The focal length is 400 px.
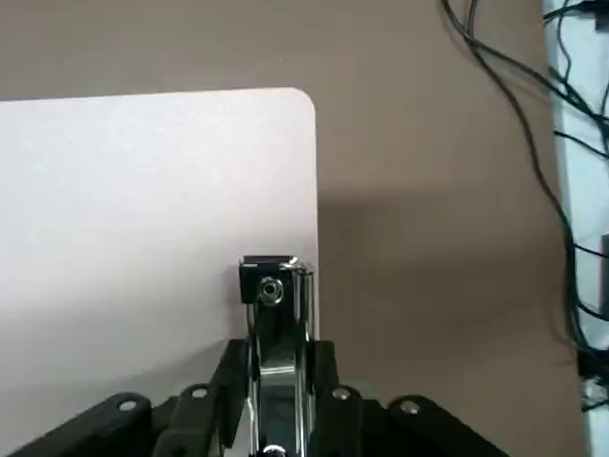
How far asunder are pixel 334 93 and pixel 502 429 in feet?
1.41

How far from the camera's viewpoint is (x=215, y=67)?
0.41 m

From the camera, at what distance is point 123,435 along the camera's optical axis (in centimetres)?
9.6

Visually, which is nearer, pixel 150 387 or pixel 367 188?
pixel 150 387

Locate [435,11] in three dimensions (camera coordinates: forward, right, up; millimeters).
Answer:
(416, 137, 227)

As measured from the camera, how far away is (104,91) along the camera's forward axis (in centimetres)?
41.0

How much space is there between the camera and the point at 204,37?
0.41 meters

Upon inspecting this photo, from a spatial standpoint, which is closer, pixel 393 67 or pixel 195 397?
pixel 195 397

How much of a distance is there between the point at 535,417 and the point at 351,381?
223mm

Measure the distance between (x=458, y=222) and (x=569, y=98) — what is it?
18.0 cm

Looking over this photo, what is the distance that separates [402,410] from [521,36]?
45.6 cm

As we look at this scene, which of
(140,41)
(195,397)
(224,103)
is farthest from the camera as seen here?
(140,41)

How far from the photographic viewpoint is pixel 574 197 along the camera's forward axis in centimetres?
44.2

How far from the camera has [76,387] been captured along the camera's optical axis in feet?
0.54

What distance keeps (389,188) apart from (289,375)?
0.31 m

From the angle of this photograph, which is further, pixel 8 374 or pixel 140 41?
pixel 140 41

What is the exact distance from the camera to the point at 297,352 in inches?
5.76

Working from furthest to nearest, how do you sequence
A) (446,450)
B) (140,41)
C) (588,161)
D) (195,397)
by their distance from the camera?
1. (588,161)
2. (140,41)
3. (195,397)
4. (446,450)

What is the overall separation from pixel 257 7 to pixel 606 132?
401 millimetres

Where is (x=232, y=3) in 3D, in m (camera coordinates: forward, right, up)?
(0.406, -0.073, 0.230)

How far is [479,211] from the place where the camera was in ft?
1.43

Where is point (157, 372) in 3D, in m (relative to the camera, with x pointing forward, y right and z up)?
(0.161, -0.060, -0.059)

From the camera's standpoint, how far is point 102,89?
1.343 feet
